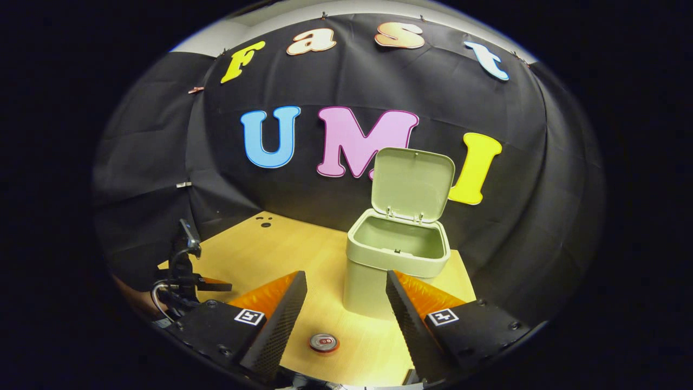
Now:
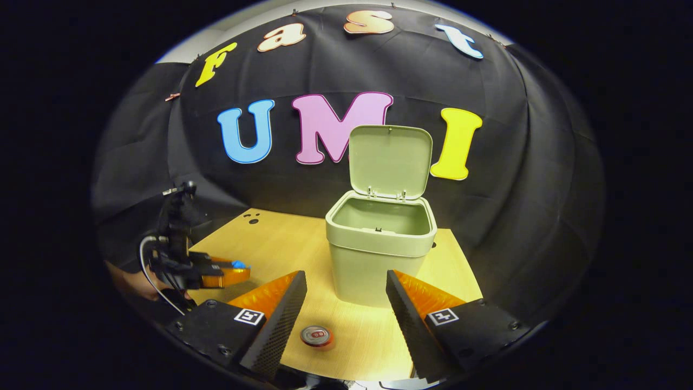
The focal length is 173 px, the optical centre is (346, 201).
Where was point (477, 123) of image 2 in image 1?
[496, 149]
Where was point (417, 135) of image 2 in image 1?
[440, 162]
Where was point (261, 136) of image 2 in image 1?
[284, 143]
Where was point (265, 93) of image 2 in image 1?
[291, 99]
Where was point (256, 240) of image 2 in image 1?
[267, 244]
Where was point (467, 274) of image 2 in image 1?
[469, 293]
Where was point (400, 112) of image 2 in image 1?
[424, 133]
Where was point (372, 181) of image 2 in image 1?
[393, 201]
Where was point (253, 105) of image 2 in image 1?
[279, 110]
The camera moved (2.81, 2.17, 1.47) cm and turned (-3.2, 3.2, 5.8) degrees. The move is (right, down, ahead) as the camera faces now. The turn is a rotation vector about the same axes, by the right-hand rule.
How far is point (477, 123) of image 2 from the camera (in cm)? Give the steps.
In image 1: (496, 149)
Lens distortion: too large to triangulate
Estimated depth ≈ 40.8 cm
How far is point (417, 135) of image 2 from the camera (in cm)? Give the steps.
In image 1: (440, 162)
Lens distortion: too large to triangulate
Estimated depth ≈ 33.0 cm
